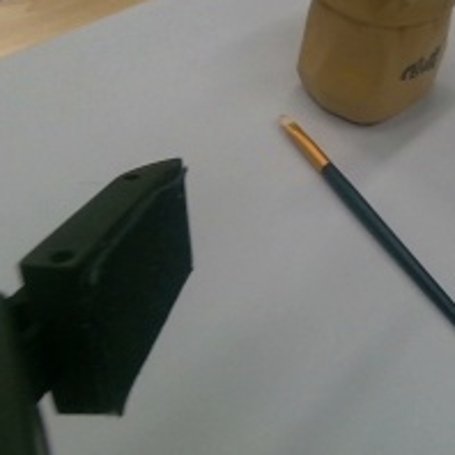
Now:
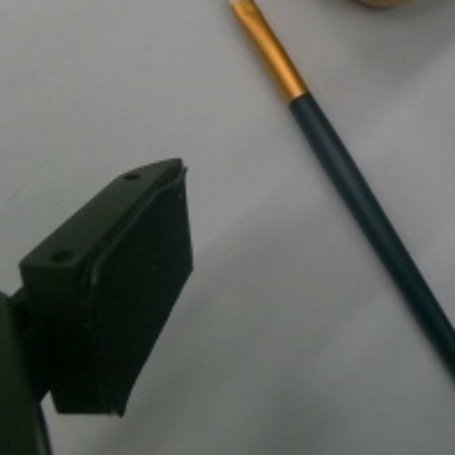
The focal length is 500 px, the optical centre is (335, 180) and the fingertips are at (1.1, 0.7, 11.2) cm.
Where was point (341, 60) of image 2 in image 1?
[348, 151]
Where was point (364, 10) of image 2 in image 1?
[358, 127]
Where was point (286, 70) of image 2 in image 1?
[316, 152]
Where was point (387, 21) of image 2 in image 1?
[372, 132]
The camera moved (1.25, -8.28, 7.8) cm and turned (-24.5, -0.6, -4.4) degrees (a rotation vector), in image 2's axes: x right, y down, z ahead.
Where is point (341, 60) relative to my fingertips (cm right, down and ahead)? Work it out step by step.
Same point in image 1: (348, 151)
Lens distortion: small
Corrected for the turn = (348, 151) rotated by (24.5, 0.6, 4.4) degrees = (367, -82)
Disparity in y = -82 - 60 = -142 px
Pixels from centre = -82 - 180 = -262 px
Depth = (focal length × move down - pixels from centre × move ahead) / disparity = (500 × (-8.28) - (-262) × 7.8) / (-142) = (-4140 - (-2043.6)) / (-142) = -2096.4 / (-142) = 14.8 cm
Right of the camera = (x - centre x) × depth / focal length = (341 - 335) × 14.8 / 500 = 0.2 cm
Down from the camera = (y - centre y) × depth / focal length = (60 - 180) × 14.8 / 500 = -3.6 cm
From the fingertips = (right, down, depth) - fingertips = (0.2, -3.6, 14.8) - (1.1, 0.7, 11.2) = (-0.9, -4.3, 3.6) cm
Between the fingers? no
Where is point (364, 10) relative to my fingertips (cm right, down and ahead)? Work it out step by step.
Same point in image 1: (358, 127)
Lens distortion: small
Corrected for the turn = (358, 127) rotated by (24.5, 0.6, 4.4) degrees = (381, -112)
Disparity in y = -112 - 10 = -122 px
Pixels from centre = -112 - 180 = -292 px
Depth = (focal length × move down - pixels from centre × move ahead) / disparity = (500 × (-8.28) - (-292) × 7.8) / (-122) = (-4140 - (-2277.6)) / (-122) = -1862.4 / (-122) = 15.3 cm
Right of the camera = (x - centre x) × depth / focal length = (364 - 335) × 15.3 / 500 = 0.9 cm
Down from the camera = (y - centre y) × depth / focal length = (10 - 180) × 15.3 / 500 = -5.2 cm
From the fingertips = (right, down, depth) - fingertips = (0.9, -5.2, 15.3) - (1.1, 0.7, 11.2) = (-0.2, -5.9, 4.1) cm
Between the fingers? no
